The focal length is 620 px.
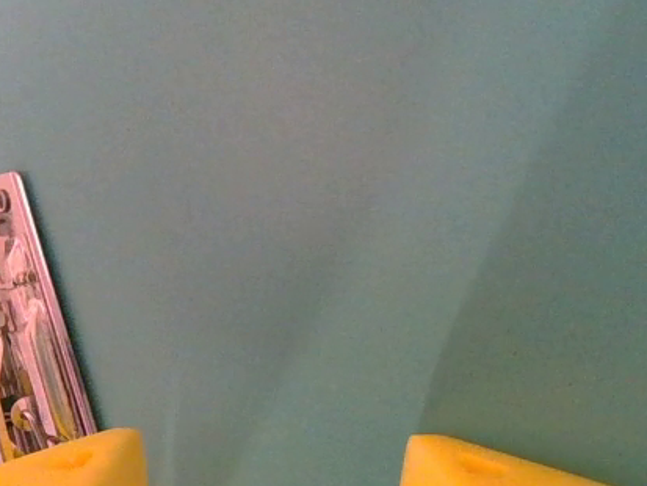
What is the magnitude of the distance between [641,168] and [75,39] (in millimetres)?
105

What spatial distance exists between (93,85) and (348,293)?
2.72 inches

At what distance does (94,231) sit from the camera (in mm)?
129

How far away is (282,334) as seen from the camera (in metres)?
0.105

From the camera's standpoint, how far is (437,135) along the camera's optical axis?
84mm

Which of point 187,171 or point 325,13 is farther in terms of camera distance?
point 187,171

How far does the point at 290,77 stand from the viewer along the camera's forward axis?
0.310 feet

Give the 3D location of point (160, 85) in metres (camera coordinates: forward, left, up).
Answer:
(0.110, 0.030, 0.029)

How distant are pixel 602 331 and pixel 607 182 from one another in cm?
1.8

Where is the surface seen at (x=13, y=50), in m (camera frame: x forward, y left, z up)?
(0.135, 0.071, 0.044)

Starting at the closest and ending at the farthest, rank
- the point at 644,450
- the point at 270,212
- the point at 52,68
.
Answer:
1. the point at 644,450
2. the point at 270,212
3. the point at 52,68

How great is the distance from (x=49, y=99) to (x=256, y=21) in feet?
0.197

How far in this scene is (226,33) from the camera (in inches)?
3.94

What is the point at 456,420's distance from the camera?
0.090 m

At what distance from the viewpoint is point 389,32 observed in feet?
0.277

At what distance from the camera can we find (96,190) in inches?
4.97

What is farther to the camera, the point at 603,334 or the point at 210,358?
the point at 210,358

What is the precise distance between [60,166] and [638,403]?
116 mm

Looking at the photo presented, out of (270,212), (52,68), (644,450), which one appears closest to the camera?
(644,450)

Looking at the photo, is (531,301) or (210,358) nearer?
(531,301)

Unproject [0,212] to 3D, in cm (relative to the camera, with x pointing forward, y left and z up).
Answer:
(14.3, 7.8, 0.7)

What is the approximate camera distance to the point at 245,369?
11.1cm
